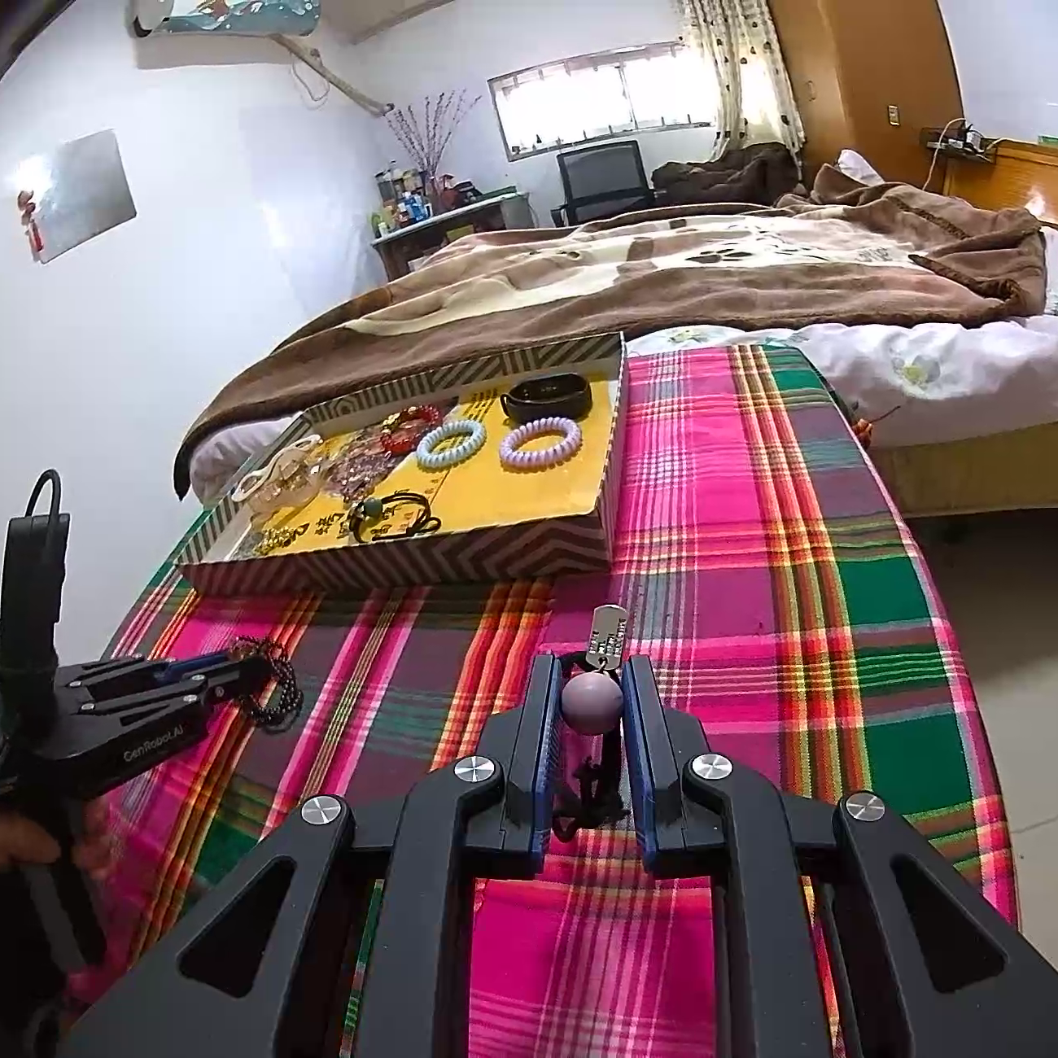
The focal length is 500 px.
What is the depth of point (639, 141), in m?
1.952
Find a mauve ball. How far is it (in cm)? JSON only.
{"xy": [592, 696], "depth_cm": 10.9}
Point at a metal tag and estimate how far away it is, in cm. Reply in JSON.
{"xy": [605, 644], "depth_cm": 12.7}
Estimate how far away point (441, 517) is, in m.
0.289
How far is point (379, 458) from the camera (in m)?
0.371
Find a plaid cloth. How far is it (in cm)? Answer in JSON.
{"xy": [773, 582], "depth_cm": 20.3}
